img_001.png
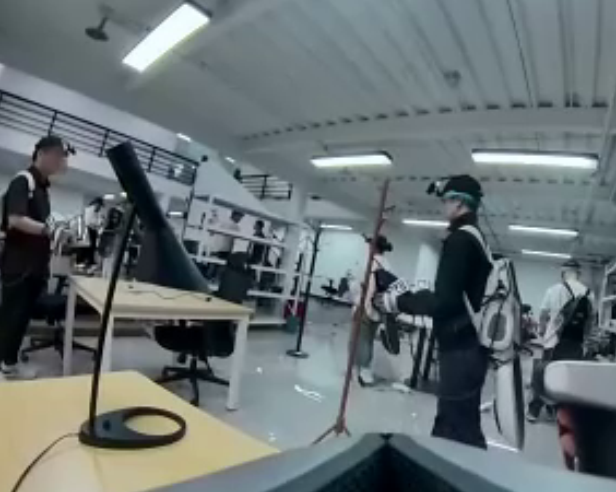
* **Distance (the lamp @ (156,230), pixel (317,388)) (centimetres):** 273
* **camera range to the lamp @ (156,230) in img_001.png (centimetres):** 58
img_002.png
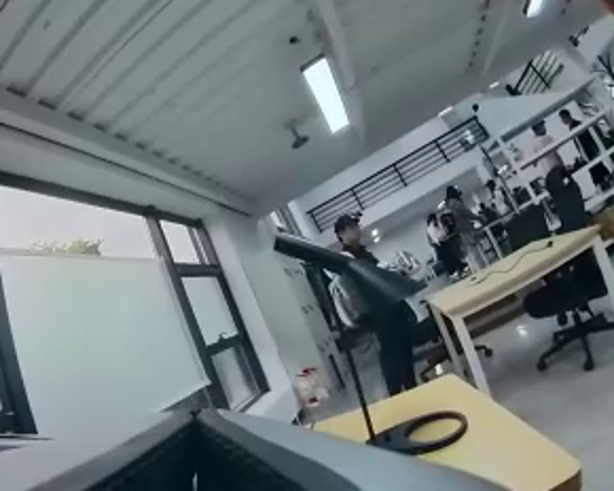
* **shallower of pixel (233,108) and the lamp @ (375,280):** lamp @ (375,280)
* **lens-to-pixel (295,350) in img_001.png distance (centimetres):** 399
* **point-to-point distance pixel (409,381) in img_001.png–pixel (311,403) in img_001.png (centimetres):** 146
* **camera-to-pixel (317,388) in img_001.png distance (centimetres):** 293
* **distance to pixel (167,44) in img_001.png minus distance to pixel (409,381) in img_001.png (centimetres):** -119
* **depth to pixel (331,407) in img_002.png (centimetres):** 309
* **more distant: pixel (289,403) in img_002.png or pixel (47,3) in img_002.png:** pixel (289,403) in img_002.png
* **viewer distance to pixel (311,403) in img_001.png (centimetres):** 255
